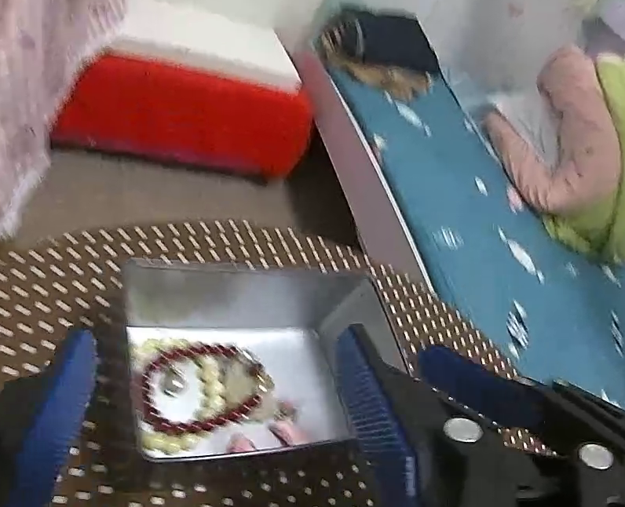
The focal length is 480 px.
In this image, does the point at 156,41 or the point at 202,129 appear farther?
the point at 202,129

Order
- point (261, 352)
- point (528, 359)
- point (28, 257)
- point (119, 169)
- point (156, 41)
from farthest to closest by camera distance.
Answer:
1. point (119, 169)
2. point (156, 41)
3. point (528, 359)
4. point (261, 352)
5. point (28, 257)

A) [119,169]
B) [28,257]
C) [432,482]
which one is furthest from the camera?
[119,169]

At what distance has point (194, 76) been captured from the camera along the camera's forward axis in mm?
1136

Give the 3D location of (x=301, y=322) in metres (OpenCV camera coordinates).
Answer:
(-0.007, 0.044, 0.307)

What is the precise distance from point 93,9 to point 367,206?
80.2cm

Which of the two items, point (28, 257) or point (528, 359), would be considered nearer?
point (28, 257)

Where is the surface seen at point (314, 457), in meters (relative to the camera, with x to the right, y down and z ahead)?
(0.004, 0.105, 0.235)

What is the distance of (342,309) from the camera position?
0.300 meters

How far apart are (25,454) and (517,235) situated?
132.0cm

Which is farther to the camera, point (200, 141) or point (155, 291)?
point (200, 141)

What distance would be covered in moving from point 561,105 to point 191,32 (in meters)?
1.171

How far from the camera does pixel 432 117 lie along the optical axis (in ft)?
4.741

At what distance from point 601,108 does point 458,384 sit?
145.3 centimetres

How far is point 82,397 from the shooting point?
0.099 metres

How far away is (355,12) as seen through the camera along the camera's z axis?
52.36 inches

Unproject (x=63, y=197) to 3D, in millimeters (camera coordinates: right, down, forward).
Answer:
(-630, -138, 1115)

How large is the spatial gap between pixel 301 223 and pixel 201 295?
1266mm

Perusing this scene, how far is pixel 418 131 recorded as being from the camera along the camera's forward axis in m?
1.326

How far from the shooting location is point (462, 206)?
1184mm

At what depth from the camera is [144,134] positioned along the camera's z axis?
121.5 cm

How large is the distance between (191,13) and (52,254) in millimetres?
1240

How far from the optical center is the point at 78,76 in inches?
39.68
